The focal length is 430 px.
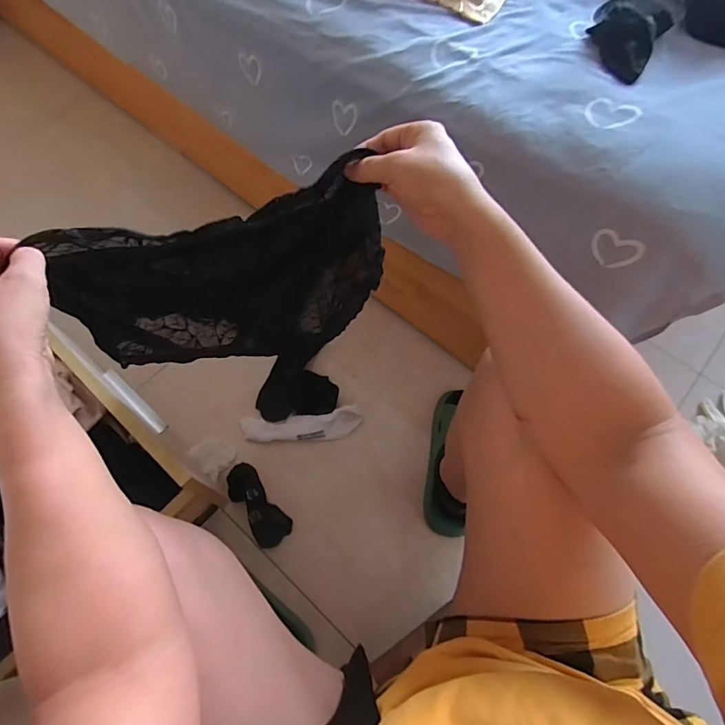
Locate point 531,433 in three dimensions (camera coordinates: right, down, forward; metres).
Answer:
(0.132, 0.056, 0.345)

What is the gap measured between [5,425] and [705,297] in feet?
1.942

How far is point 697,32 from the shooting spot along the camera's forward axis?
1.756 feet

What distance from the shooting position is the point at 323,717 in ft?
1.158

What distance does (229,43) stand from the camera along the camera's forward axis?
0.641 m

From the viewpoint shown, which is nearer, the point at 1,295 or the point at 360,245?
the point at 1,295

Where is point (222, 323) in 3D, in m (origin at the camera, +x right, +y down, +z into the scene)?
(-0.168, -0.045, 0.511)

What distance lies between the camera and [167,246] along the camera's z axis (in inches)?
15.32

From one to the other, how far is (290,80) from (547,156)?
1.242 ft

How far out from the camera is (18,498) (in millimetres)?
253

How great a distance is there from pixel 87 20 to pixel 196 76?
0.378 meters

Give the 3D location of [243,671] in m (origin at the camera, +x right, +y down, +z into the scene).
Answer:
(-0.094, 0.243, 0.327)

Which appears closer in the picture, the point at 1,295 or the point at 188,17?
the point at 1,295

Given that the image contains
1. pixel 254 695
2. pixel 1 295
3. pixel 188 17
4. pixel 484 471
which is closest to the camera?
pixel 1 295

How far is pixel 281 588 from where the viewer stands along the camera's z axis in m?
0.692

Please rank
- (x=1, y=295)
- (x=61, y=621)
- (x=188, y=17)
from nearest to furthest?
(x=61, y=621)
(x=1, y=295)
(x=188, y=17)

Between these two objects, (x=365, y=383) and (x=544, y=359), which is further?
(x=365, y=383)

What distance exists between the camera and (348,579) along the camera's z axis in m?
0.732

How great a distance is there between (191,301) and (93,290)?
0.318ft

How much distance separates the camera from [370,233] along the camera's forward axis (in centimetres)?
45.9

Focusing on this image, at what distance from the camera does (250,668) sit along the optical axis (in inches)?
13.19

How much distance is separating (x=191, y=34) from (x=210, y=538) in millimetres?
758

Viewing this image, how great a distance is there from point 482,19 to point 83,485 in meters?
0.656
